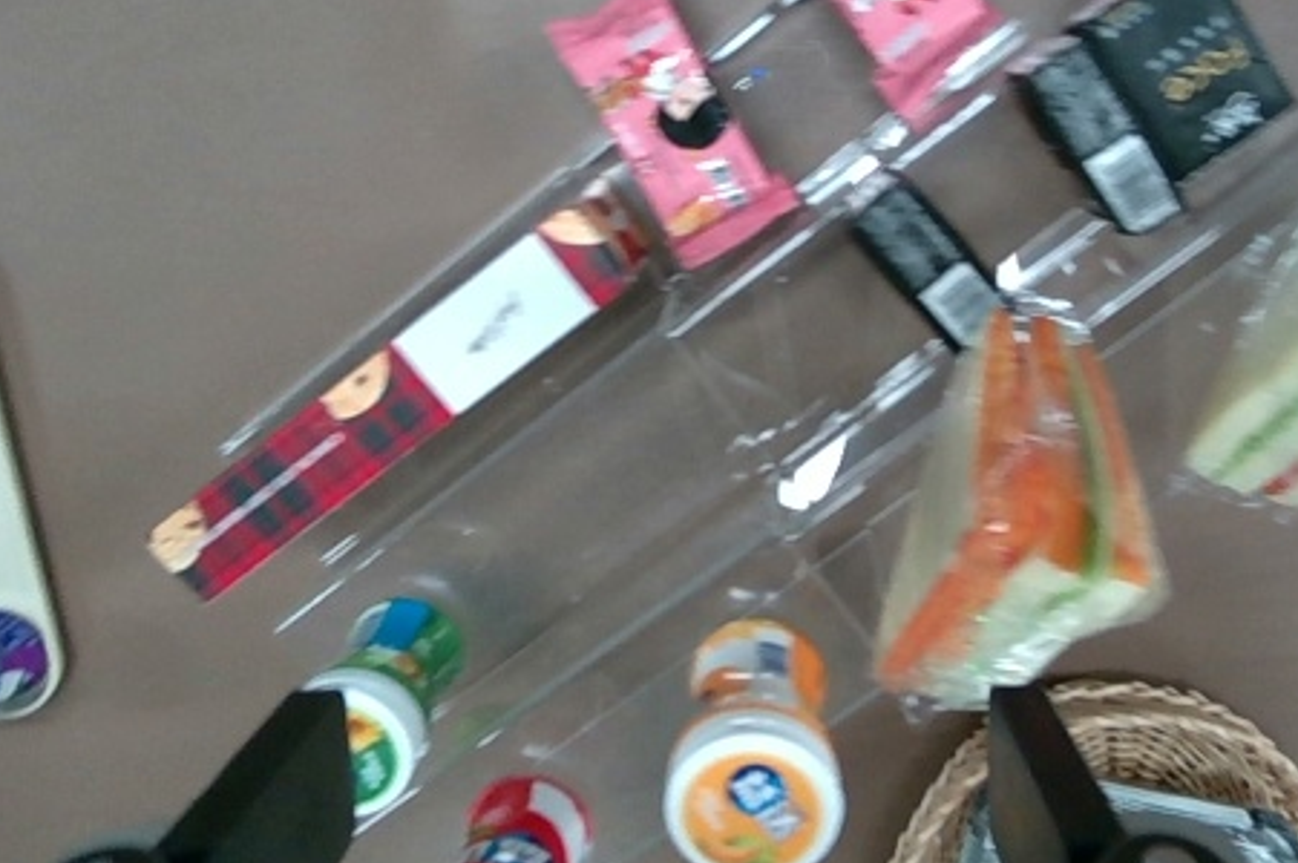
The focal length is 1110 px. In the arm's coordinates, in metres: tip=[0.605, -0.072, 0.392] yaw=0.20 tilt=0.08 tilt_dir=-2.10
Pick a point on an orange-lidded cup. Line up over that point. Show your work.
Orange-lidded cup: at (755, 783)
Going straight down, the gripper lands at: (778, 273)
Offset right in the image ≈ -0.002 m
Offset up in the image ≈ -0.127 m
Image right, in the arm's axes = (cos(yaw), sin(yaw)) = (cos(0.20), sin(0.20)) = (0.980, 0.199)
Image up, in the arm's axes = (-sin(yaw), cos(yaw)) = (-0.199, 0.980)
Move = offset right * image right + offset up * image up = -0.002 * (0.980, 0.199) + (-0.127) * (-0.199, 0.980) = (0.023, -0.125) m
New position = tip + move = (0.605, -0.072) + (0.023, -0.125) = (0.628, -0.197) m
Distance to move = sqrt(0.023^2 + (-0.125)^2) = 0.127 m
Lined up before moving (within 0.02 m)? 0.127 >= 0.02, so no
